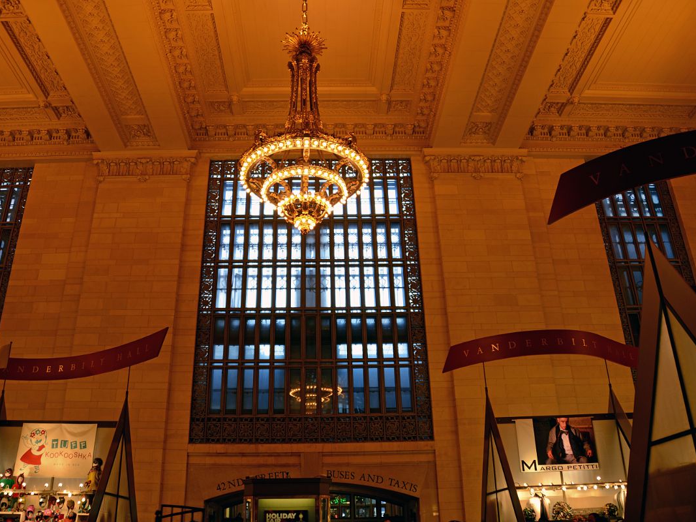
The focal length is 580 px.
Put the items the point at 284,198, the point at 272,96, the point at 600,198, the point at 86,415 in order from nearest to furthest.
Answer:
the point at 600,198, the point at 284,198, the point at 86,415, the point at 272,96

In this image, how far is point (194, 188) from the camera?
1309 centimetres

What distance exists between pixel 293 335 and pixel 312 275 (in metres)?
1.39

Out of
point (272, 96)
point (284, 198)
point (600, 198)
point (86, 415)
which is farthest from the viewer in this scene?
point (272, 96)

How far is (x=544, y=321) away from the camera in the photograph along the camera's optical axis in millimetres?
11955

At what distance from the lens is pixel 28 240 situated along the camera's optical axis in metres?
12.5

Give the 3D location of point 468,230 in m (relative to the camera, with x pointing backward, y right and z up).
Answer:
(-12.69, 2.60, 0.66)

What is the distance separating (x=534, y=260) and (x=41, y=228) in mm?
10711

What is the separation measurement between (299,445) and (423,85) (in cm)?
779

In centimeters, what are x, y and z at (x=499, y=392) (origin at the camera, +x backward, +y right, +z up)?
(-1115, 289, -250)

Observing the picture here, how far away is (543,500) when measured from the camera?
8458mm

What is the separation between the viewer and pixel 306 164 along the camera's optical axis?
7.93 m

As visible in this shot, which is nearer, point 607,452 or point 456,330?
point 607,452

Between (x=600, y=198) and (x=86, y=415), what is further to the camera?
(x=86, y=415)

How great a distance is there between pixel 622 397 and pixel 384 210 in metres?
6.13

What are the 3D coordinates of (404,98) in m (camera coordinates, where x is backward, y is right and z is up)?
(-13.07, 1.25, 3.63)

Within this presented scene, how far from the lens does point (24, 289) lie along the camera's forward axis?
12.0 meters

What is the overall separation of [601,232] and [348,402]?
6847 mm

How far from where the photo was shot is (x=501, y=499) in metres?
7.55

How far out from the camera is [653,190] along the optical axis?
13945 mm

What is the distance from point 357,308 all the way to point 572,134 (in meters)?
6.77

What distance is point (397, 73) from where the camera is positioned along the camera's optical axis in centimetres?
1237

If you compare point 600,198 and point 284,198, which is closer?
point 600,198
